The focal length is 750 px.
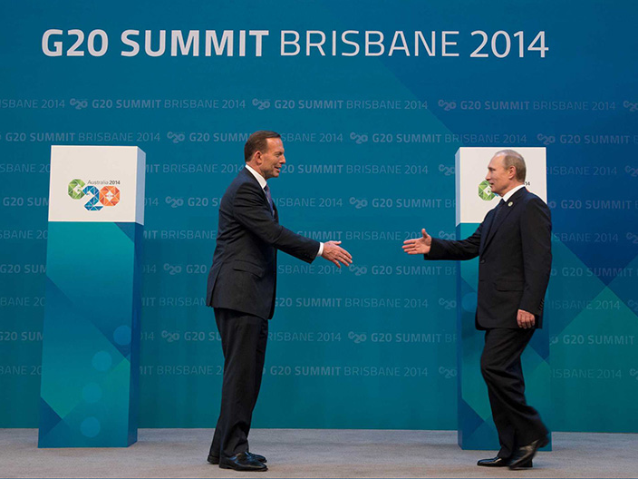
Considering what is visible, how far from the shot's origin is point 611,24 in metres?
5.39

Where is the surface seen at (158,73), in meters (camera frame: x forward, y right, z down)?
(5.27, -1.15, -1.19)

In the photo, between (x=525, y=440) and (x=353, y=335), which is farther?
(x=353, y=335)

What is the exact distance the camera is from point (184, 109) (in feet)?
17.2

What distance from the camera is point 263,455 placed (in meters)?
3.92

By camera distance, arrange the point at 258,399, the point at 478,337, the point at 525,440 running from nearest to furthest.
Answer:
1. the point at 525,440
2. the point at 478,337
3. the point at 258,399

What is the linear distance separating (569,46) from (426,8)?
104cm

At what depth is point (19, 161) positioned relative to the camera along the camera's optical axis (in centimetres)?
515

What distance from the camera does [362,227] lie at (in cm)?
523

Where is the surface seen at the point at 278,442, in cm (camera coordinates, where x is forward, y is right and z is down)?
(442, -24, 120)

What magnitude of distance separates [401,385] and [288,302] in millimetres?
949

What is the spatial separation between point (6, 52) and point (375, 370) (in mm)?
3441

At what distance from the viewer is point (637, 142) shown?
5304mm

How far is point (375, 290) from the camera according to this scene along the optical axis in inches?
204

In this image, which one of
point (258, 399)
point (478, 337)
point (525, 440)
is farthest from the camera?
point (258, 399)

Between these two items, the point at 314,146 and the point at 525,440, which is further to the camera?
the point at 314,146

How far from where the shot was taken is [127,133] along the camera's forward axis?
5.20 metres

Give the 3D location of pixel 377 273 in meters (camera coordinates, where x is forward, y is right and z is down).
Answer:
(5.20, 0.40, 0.24)

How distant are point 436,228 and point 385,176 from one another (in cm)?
50

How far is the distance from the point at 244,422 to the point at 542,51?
3.49 meters

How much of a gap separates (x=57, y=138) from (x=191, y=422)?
219 centimetres

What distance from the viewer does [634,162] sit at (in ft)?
17.4

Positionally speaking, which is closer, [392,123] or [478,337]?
[478,337]
